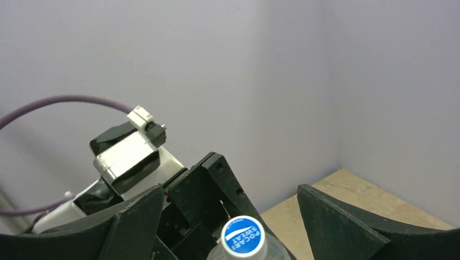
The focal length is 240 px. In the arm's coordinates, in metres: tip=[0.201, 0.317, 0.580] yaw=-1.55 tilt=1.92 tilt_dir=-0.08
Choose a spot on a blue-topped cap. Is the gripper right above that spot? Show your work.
Blue-topped cap: pixel (243, 241)
Spot straight below the gripper: (242, 227)
Error right in the image ≈ 0.000 m
Error up in the image ≈ -0.009 m
Image right, in the arm's axes = (cos(yaw), sin(yaw)) = (cos(-1.55), sin(-1.55)) = (0.021, -1.000)
Image up, in the arm's axes = (-sin(yaw), cos(yaw)) = (1.000, 0.021)
Move = error right × image right + error up × image up = 0.000 × (0.021, -1.000) + (-0.009) × (1.000, 0.021) = (-0.009, 0.000) m
New position = tip + move = (0.201, 0.317) + (-0.009, 0.000) = (0.192, 0.317) m
Distance to move = √((-0.009)² + 0.000²) = 0.009 m
Lined up (within 0.02 m)? 0.009 < 0.02, so yes
